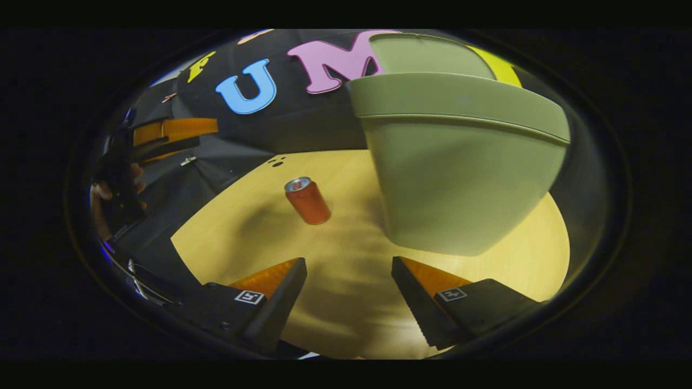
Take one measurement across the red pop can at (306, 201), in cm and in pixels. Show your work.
True size ≈ 6.2 cm
Edge pixels: (294, 207), (321, 194)
Size in pixels = √((321 - 294)² + (207 - 194)²) = 30 px
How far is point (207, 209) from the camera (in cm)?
57.6
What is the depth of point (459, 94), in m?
0.075
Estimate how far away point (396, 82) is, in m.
0.091
